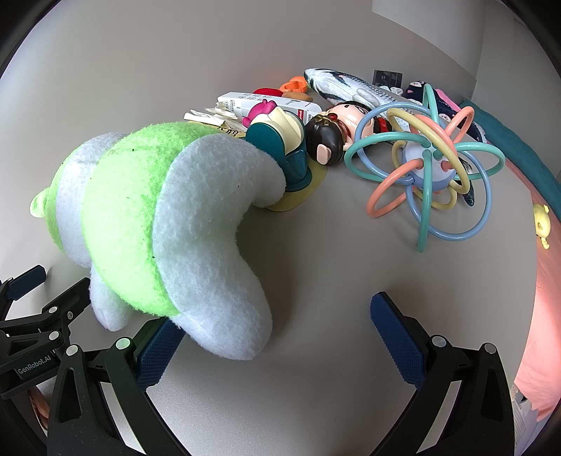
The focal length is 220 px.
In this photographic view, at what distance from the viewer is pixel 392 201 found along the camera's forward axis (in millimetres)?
163

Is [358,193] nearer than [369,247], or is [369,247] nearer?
[369,247]

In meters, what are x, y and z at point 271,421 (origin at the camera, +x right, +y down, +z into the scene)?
(-0.005, 0.095, 0.080)

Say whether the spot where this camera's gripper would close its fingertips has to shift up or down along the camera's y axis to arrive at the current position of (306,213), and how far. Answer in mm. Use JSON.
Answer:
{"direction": "up", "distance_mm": 53}

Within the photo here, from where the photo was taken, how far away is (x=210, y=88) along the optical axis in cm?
26.5

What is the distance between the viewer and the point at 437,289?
0.12 m

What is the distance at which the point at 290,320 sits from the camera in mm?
114

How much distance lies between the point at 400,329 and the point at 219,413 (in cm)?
10.0

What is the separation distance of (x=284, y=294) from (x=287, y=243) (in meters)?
0.04

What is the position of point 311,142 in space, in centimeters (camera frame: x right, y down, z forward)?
(2.6, -8.0, 17.0)

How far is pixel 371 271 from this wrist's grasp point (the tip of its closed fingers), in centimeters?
5.9

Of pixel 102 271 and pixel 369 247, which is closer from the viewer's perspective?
pixel 102 271

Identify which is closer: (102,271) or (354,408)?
(102,271)

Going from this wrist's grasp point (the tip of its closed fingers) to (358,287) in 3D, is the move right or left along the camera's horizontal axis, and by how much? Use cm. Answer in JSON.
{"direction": "right", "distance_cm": 4.6}

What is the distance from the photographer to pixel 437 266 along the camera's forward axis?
0.13 metres

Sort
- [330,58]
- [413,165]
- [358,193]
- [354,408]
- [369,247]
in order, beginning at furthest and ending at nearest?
[330,58], [358,193], [369,247], [413,165], [354,408]

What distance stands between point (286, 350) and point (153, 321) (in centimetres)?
6.9

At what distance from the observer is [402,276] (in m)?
0.13

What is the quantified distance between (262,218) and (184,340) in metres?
0.10

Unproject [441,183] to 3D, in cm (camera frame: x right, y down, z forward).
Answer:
(11.7, -3.9, 12.1)

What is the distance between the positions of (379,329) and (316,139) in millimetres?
149

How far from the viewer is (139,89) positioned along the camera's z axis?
19.8 cm

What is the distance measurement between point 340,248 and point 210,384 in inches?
4.61

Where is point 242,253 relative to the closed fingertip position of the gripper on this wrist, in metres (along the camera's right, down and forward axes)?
(-0.026, -0.025, 0.011)

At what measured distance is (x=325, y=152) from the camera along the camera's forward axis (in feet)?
0.54

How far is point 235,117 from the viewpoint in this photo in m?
0.25

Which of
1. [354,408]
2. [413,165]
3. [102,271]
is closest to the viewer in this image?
[102,271]
